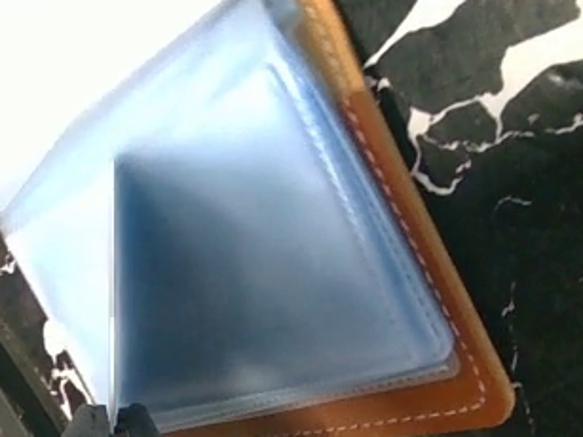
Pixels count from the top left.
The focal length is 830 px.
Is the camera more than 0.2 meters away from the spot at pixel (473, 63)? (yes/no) No.
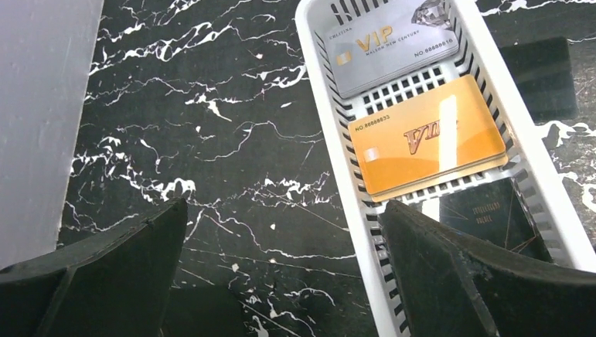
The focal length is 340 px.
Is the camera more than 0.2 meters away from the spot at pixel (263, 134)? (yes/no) Yes.
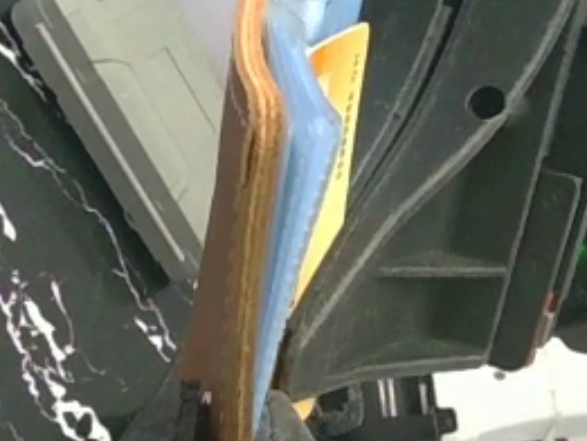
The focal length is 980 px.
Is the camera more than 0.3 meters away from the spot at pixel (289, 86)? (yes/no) No.
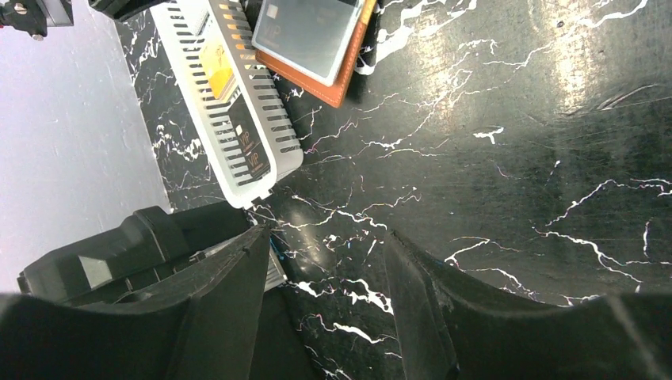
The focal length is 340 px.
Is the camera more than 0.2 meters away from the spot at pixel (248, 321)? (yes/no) No.
